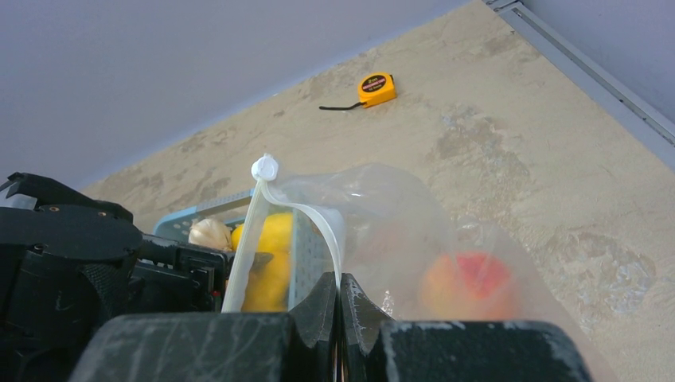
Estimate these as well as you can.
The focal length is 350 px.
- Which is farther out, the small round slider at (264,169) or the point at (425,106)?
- the point at (425,106)
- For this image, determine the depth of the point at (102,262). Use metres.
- about 0.165 meters
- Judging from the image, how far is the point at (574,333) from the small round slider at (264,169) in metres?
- about 0.277 meters
